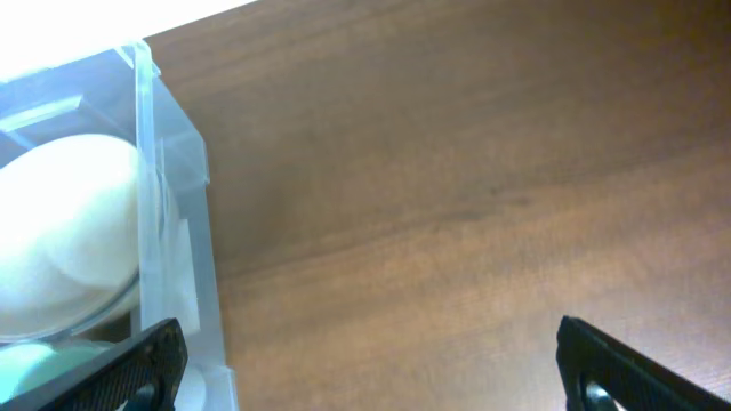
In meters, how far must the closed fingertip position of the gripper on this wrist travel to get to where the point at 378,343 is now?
0.25

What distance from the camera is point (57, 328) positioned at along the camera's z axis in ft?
0.98

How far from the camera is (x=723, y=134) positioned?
36.6 centimetres

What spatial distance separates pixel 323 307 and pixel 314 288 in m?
0.02

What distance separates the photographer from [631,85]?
40.3cm

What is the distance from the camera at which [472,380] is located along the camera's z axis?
309 millimetres

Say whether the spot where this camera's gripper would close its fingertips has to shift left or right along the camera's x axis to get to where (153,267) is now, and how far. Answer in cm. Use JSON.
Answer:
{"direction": "left", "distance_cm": 14.1}

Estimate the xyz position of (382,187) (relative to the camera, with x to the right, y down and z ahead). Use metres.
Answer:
(0.021, -0.017, 0.394)

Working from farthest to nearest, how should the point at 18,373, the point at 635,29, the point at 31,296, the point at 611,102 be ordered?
1. the point at 635,29
2. the point at 611,102
3. the point at 31,296
4. the point at 18,373

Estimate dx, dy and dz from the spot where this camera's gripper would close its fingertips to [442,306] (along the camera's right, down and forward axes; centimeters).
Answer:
(7.3, 5.8, 24.2)

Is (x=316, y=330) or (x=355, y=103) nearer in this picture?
(x=316, y=330)

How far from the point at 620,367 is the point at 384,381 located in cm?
27.8

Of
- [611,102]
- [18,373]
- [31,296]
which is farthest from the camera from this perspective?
[611,102]

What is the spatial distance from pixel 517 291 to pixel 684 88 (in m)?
0.29

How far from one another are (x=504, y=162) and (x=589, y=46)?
192 mm

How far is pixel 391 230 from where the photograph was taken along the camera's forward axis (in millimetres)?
373

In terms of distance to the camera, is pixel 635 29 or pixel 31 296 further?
pixel 635 29

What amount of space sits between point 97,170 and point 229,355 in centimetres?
24.1

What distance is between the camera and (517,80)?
0.43 metres

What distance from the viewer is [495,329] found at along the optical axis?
1.059ft

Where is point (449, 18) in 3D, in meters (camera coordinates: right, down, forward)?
(0.114, -0.242, 0.480)

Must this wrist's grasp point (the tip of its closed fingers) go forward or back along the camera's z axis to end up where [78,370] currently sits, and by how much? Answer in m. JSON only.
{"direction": "back", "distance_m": 0.027}

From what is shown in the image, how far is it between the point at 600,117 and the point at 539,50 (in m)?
0.11

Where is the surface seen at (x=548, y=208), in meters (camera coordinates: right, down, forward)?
(0.182, 0.004, 0.360)

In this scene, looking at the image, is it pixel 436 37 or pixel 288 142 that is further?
pixel 436 37

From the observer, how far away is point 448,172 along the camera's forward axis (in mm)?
390

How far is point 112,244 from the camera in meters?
0.39
